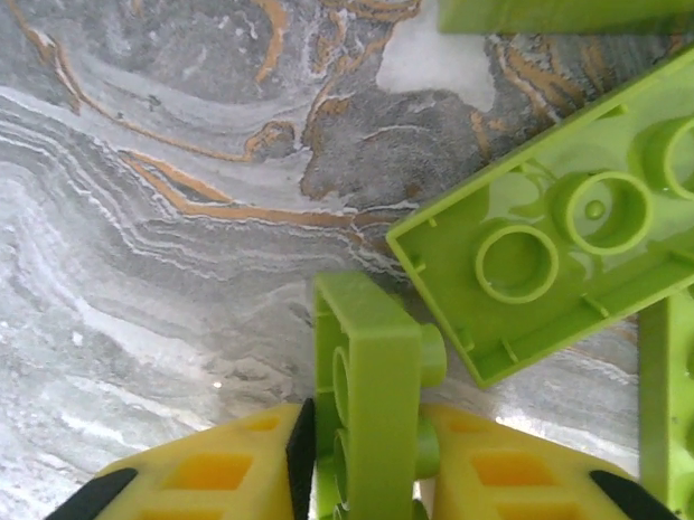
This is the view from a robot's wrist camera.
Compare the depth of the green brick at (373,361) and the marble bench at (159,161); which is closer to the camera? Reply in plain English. The green brick, it seems.
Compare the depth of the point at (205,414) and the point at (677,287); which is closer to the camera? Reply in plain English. The point at (677,287), it seems.
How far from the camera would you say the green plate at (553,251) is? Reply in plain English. That's 6.9 centimetres.
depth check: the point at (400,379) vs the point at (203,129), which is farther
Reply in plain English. Farther: the point at (203,129)
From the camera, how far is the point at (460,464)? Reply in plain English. Maybe 6.4 centimetres.
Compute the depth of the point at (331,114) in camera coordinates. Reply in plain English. About 8.0 centimetres from the camera.
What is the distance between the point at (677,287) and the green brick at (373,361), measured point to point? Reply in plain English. They're about 5.0 centimetres apart.
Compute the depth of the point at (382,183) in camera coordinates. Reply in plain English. That's 8.2 centimetres.
